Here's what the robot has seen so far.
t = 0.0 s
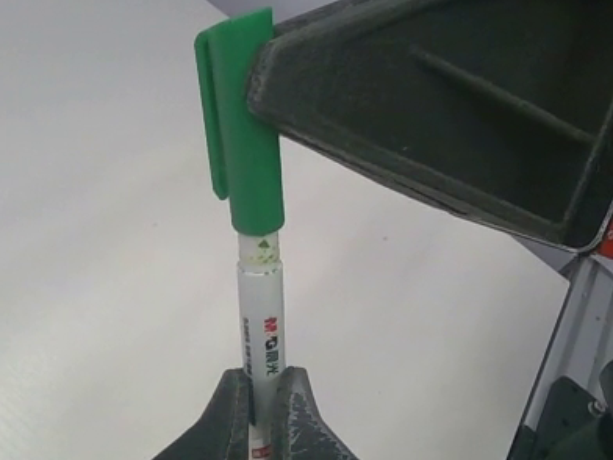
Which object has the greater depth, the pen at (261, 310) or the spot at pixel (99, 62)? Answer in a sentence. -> Of the pen at (261, 310) and the spot at pixel (99, 62), the more distant from the viewpoint is the spot at pixel (99, 62).
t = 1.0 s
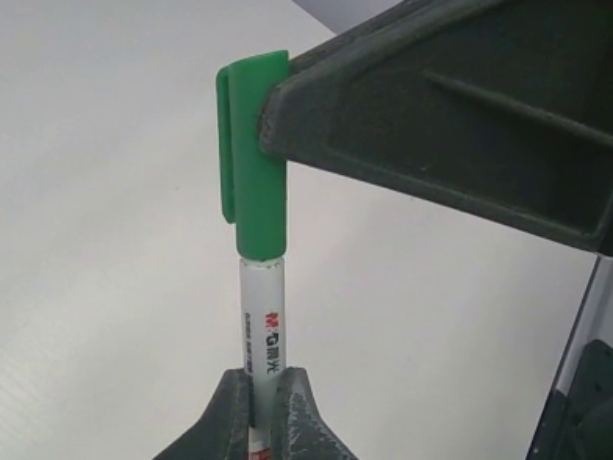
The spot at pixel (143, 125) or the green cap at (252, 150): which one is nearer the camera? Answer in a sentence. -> In the depth comparison of the spot at pixel (143, 125) and the green cap at (252, 150), the closer one is the green cap at (252, 150).
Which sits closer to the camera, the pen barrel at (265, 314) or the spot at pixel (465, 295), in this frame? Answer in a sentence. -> Comparing how far the pen barrel at (265, 314) and the spot at pixel (465, 295) are from the camera, the nearer is the pen barrel at (265, 314).
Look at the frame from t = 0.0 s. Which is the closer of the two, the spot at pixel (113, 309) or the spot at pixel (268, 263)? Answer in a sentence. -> Comparing how far the spot at pixel (113, 309) and the spot at pixel (268, 263) are from the camera, the nearer is the spot at pixel (268, 263).
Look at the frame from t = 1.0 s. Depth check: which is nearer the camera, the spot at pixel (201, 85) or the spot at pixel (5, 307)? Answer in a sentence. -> Measured from the camera, the closer of the spot at pixel (201, 85) and the spot at pixel (5, 307) is the spot at pixel (5, 307).
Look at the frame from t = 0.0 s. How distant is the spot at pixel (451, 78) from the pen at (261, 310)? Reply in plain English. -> Straight-line distance, the pen at (261, 310) to the spot at pixel (451, 78): 0.062 meters.
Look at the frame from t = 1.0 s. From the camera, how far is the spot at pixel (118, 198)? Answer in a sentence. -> Looking through the camera, the spot at pixel (118, 198) is about 0.397 meters away.
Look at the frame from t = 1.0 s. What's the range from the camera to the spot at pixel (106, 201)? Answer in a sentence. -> Along the camera's viewing axis, the spot at pixel (106, 201) is 0.391 meters out.
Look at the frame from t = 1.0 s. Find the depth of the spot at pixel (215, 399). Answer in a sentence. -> The z-distance from the camera to the spot at pixel (215, 399) is 0.121 meters.
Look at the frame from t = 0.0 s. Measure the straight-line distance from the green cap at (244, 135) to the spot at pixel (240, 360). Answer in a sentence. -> distance from the green cap at (244, 135) to the spot at pixel (240, 360) is roughly 0.290 meters
